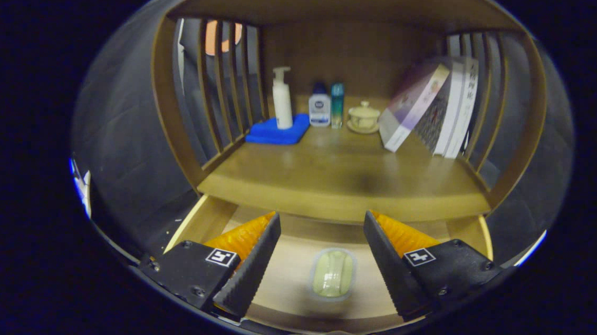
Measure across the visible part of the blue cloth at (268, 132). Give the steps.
Actual span ≈ 16.4 cm
Edges: (245, 136), (308, 127)
Span in pixels = √((308 − 245)² + (136 − 127)²) = 64 px
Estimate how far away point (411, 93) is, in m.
0.321
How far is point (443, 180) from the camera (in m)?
0.250
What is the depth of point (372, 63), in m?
0.382
